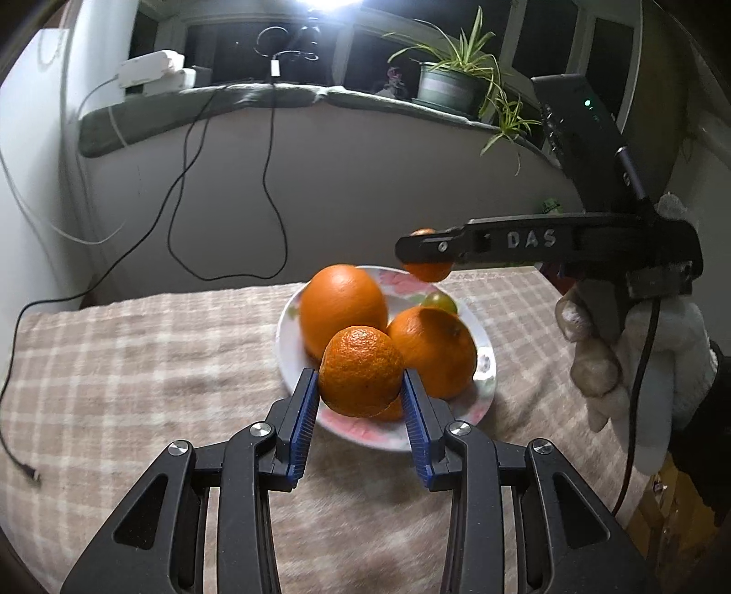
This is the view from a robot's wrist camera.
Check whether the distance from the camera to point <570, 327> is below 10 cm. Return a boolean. false
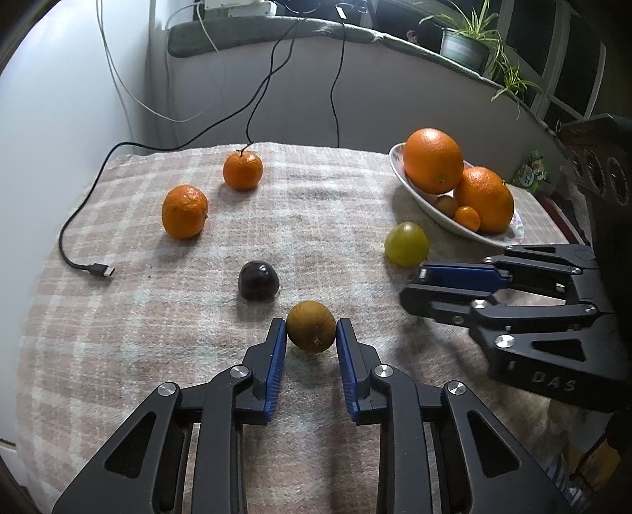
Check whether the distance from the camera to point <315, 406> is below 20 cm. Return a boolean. true
